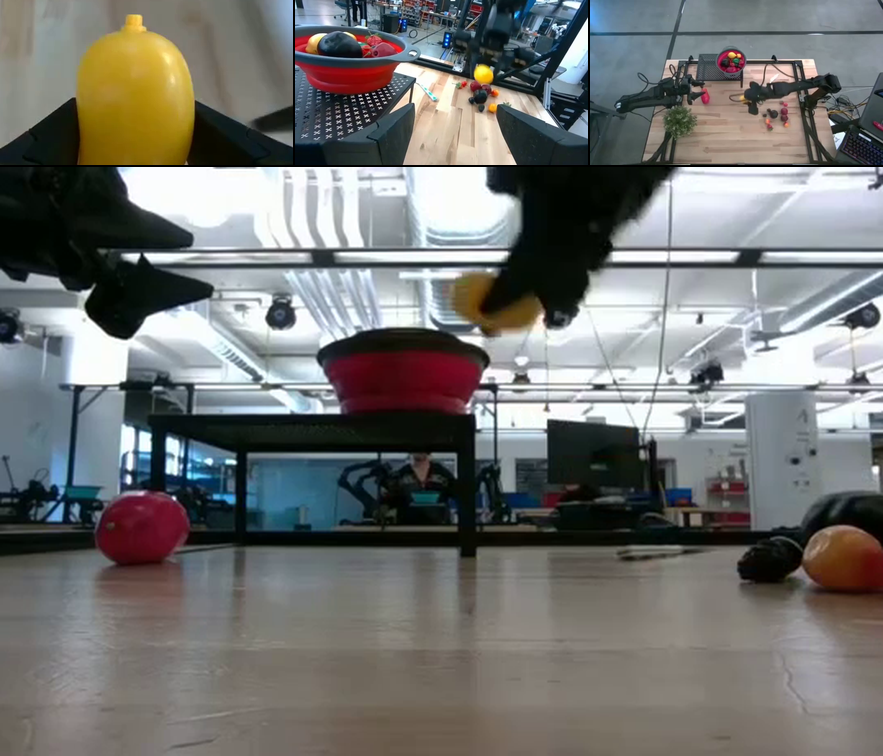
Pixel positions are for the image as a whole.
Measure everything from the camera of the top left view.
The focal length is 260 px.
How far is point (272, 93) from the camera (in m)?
0.294
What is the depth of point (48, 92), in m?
0.284
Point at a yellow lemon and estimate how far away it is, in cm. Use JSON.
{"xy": [134, 112], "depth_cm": 7.9}
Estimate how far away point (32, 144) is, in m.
0.066
